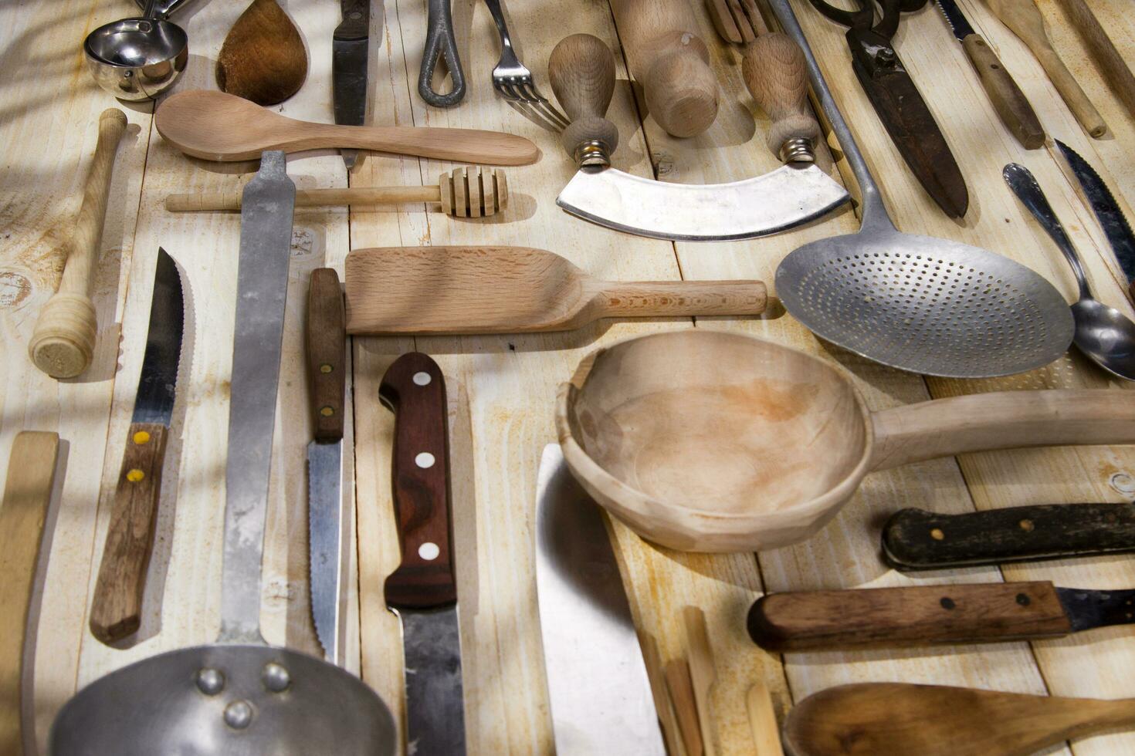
[request] Range to the dark wooden knife handle at pixel (907, 617)? A rough figure will do.
[reply] 0.64 m
[request] Can you tell how far the surface at (186, 220) is from the camera? A rough figure will do.
[reply] 0.79 m
[request] I'd like to know how much farther the surface at (1129, 121) is than the surface at (1069, 455) from where the camera is. A rough figure will do.
[reply] 0.17 m
